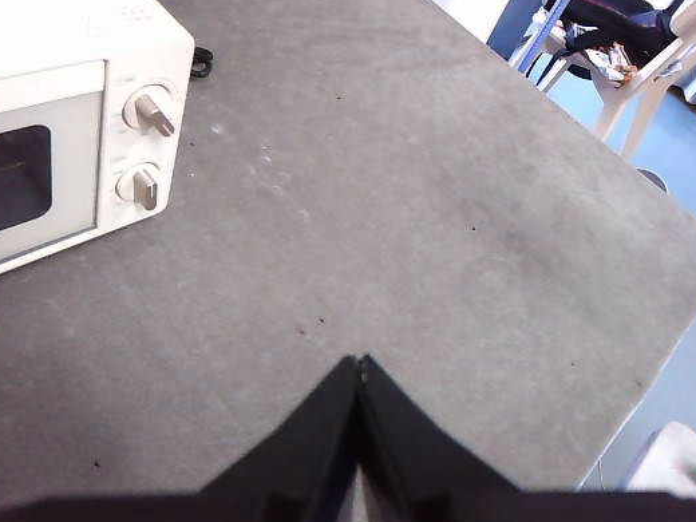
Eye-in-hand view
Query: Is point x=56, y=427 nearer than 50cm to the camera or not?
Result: yes
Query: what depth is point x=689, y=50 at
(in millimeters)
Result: The camera is 1748mm from point x=689, y=50.
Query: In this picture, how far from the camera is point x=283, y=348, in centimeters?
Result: Roughly 52.2cm from the viewpoint.
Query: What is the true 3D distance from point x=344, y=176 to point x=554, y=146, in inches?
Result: Close to 14.4in.
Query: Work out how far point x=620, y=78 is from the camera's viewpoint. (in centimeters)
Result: The depth is 184.6cm.
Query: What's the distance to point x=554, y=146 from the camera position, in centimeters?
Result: It's 87.8cm away.
